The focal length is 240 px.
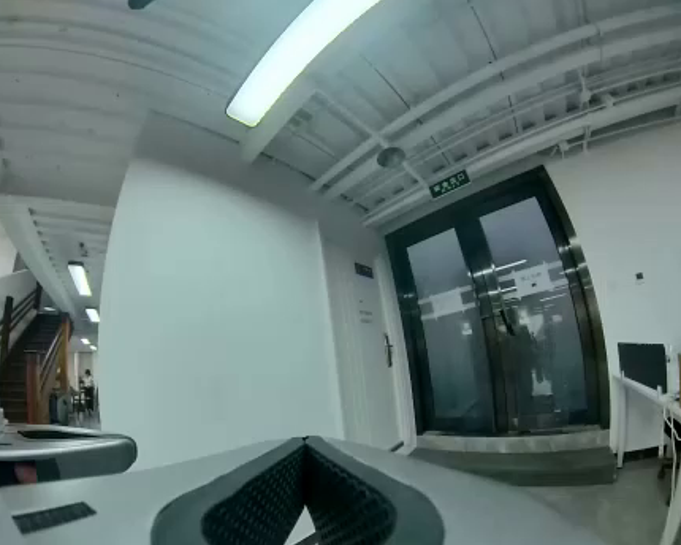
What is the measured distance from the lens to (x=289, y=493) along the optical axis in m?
0.071

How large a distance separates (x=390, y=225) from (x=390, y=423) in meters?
2.258

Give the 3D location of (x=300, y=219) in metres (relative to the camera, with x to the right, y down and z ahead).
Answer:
(-0.312, -0.427, 1.894)

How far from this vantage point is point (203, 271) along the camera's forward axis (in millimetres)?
1115

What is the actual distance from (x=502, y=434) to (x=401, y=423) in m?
1.014

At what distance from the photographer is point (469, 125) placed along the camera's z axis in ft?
6.135

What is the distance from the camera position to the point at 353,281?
87.30 inches

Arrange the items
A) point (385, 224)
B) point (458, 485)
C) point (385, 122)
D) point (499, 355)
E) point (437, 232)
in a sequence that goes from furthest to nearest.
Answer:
point (385, 224)
point (437, 232)
point (499, 355)
point (385, 122)
point (458, 485)

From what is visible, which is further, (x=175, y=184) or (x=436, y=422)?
(x=436, y=422)

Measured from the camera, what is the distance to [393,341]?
2389 millimetres

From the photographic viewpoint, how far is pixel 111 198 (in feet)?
4.426

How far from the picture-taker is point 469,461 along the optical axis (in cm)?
163.6

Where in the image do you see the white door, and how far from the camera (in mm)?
[363,354], 1985 mm

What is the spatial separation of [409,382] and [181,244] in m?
2.451

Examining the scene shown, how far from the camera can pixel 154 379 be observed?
2.445 feet

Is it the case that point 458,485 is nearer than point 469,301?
Yes

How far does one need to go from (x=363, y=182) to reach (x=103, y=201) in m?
2.314

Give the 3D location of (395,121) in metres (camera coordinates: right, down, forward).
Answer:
(0.406, -1.092, 1.649)
